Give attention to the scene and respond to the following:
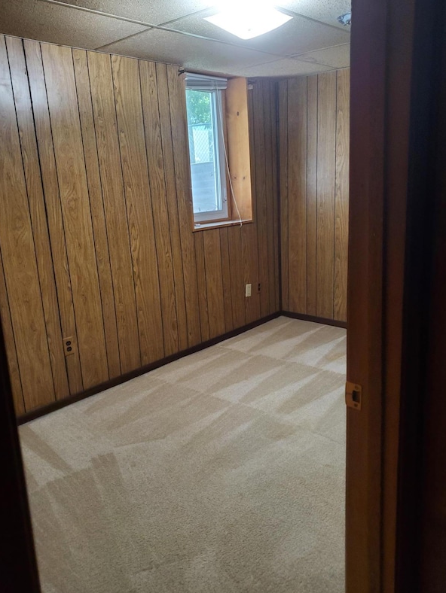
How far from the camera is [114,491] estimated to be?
2213 millimetres

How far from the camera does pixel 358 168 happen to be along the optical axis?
3.23 feet

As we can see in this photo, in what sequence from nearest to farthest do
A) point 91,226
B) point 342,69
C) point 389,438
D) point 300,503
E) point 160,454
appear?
point 389,438, point 300,503, point 160,454, point 91,226, point 342,69

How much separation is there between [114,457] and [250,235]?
2392 mm

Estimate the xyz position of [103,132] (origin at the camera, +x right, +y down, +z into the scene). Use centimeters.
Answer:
(-75, -103, 303)

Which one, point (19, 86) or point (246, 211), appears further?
point (246, 211)

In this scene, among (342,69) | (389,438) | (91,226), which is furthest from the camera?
(342,69)

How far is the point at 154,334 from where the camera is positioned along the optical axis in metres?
3.55

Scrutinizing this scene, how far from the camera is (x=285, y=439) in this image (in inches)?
102

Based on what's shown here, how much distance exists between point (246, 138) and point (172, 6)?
1976 millimetres

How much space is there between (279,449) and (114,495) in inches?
33.3

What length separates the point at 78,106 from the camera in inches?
113

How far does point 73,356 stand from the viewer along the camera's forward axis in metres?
3.07

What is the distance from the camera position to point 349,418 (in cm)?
110

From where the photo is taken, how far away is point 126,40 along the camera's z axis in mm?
2704

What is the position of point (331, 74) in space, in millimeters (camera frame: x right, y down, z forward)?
(886, -1813, 3901)

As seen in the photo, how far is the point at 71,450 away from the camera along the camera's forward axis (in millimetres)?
2562

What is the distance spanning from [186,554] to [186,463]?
0.60 m

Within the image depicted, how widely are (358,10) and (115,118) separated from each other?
2.43 metres

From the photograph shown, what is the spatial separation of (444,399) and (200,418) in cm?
199

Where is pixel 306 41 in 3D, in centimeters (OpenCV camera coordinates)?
(50, -154, 289)

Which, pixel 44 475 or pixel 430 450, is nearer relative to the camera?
pixel 430 450

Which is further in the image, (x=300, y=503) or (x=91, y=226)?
(x=91, y=226)
